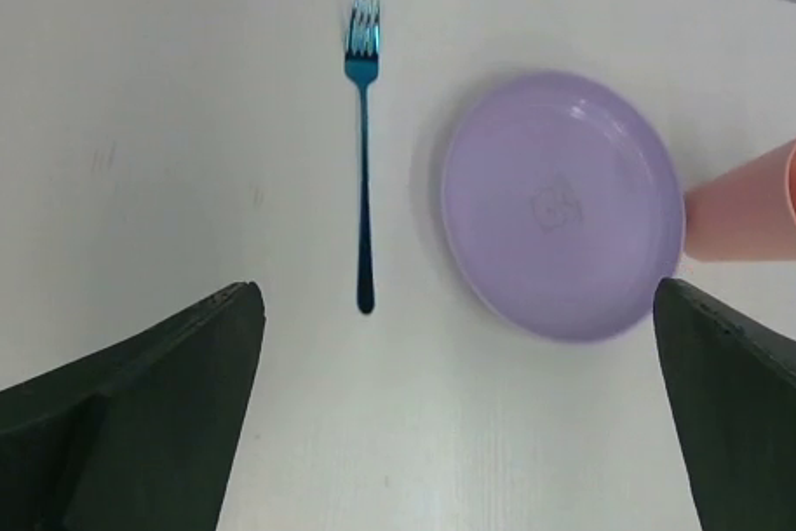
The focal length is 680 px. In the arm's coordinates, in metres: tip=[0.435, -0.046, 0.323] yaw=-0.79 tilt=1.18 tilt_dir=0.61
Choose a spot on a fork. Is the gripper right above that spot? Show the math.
Fork: pixel (363, 148)
Where the gripper would land: (282, 363)
Offset right in the image ≈ 0.043 m
Offset up in the image ≈ 0.143 m
Image right, in the arm's axes = (cos(yaw), sin(yaw)) = (cos(-0.79), sin(-0.79)) = (0.704, -0.710)
Image up, in the arm's axes = (-sin(yaw), cos(yaw)) = (0.710, 0.704)
Move = offset right · image right + offset up · image up = 0.043 · (0.704, -0.710) + 0.143 · (0.710, 0.704) = (0.132, 0.070) m
Target = tip + move = (0.435, -0.046) + (0.132, 0.070) = (0.567, 0.024) m
Length of the move = √(0.132² + 0.070²) = 0.149 m
Lined up (within 0.02 m)? 0.149 ≥ 0.02, so no
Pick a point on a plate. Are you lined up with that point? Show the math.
Plate: pixel (561, 206)
Where the gripper would land: (282, 363)
Offset right in the image ≈ 0.196 m
Offset up in the image ≈ 0.118 m
Image right, in the arm's axes = (cos(yaw), sin(yaw)) = (cos(-0.79), sin(-0.79)) = (0.704, -0.710)
Image up, in the arm's axes = (-sin(yaw), cos(yaw)) = (0.710, 0.704)
Move = offset right · image right + offset up · image up = 0.196 · (0.704, -0.710) + 0.118 · (0.710, 0.704) = (0.222, -0.056) m
Target = tip + move = (0.435, -0.046) + (0.222, -0.056) = (0.657, -0.102) m
Length of the move = √(0.222² + (-0.056)²) = 0.229 m
Lined up (within 0.02 m)? 0.229 ≥ 0.02, so no
